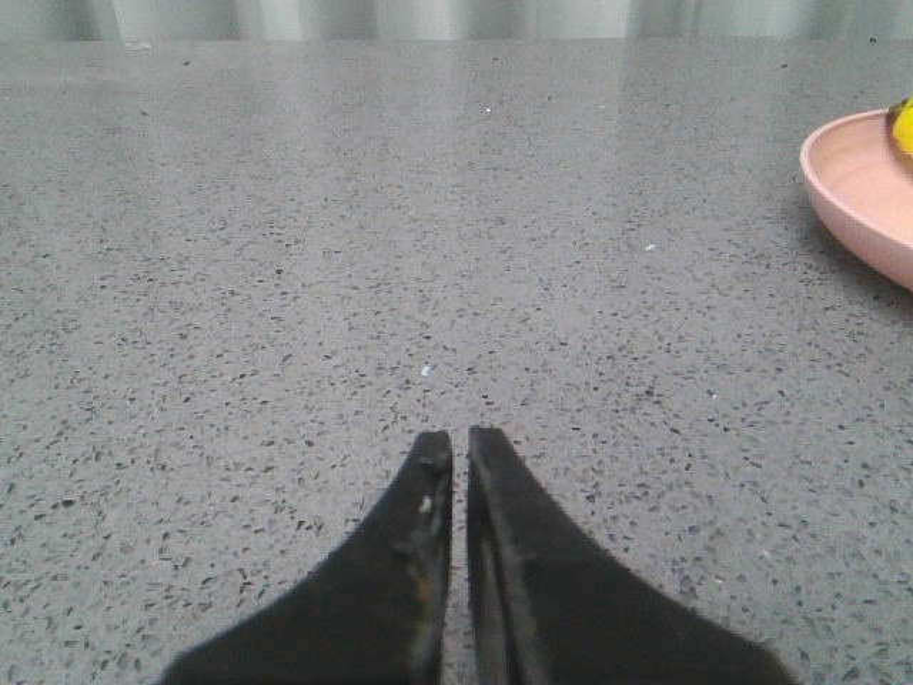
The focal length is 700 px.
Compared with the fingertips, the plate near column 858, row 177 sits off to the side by 7 inches to the right.
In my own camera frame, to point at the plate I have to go up.
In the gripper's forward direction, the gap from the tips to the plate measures 9 inches.
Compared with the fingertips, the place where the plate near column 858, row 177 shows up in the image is higher.
